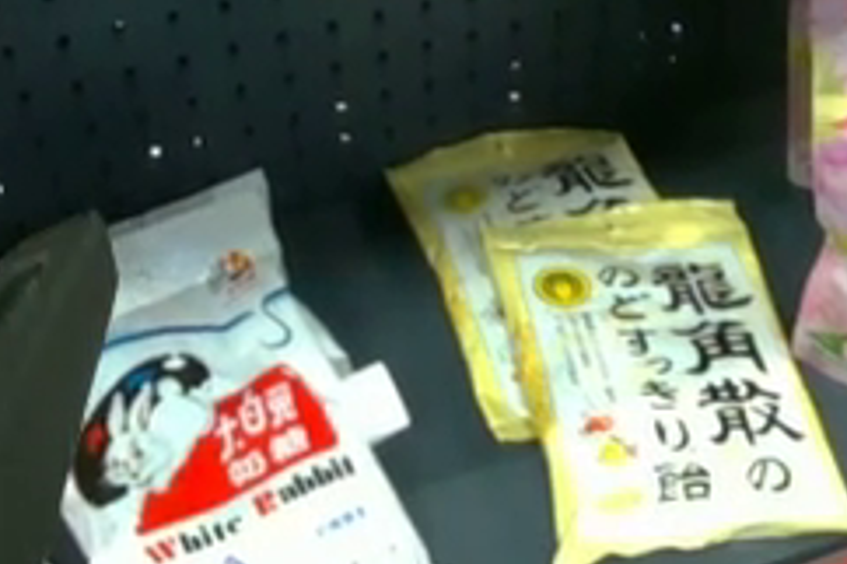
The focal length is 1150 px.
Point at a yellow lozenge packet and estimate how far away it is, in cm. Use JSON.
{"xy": [684, 443], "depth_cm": 48.2}
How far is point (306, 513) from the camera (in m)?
0.451
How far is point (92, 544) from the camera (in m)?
0.440
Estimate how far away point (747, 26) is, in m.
0.637
